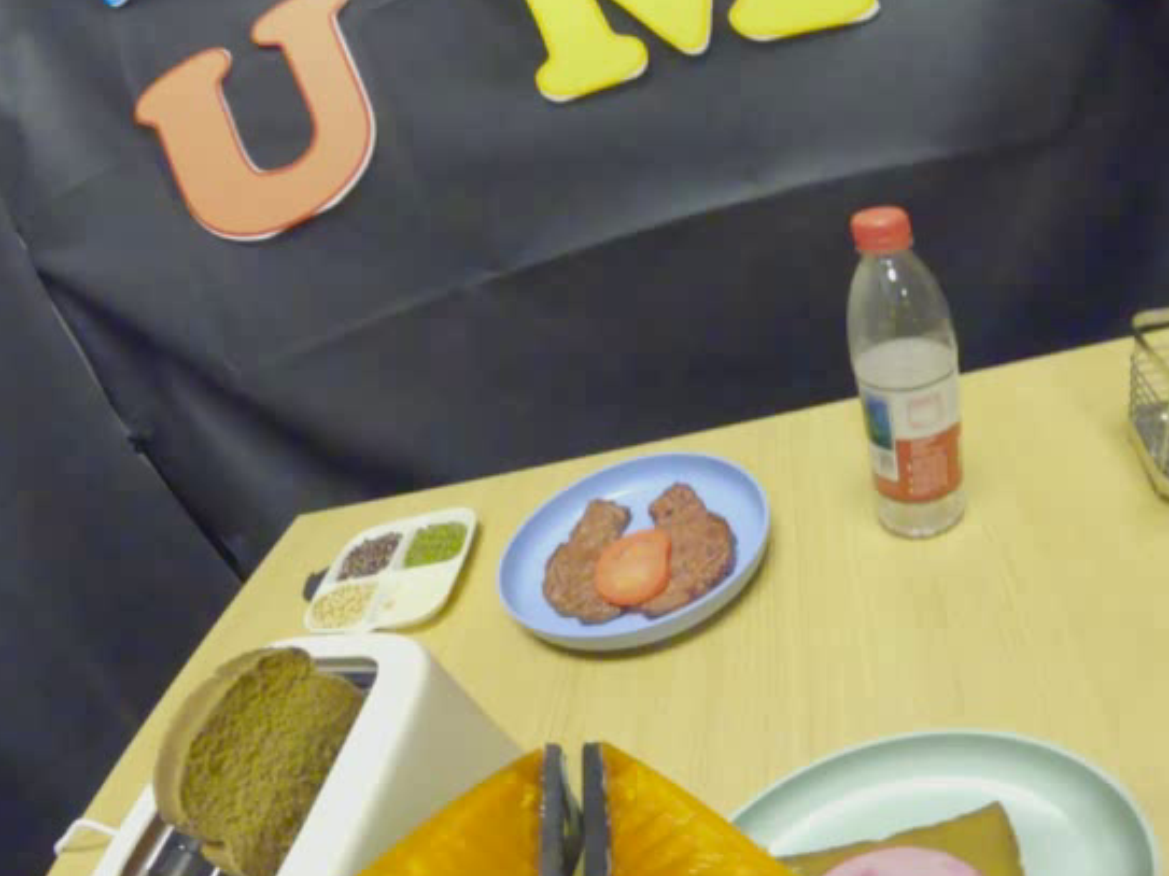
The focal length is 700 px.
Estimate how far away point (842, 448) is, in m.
0.541
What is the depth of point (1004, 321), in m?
0.650
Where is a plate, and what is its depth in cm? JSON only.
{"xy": [649, 474], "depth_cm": 58.2}
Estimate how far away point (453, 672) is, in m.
0.478
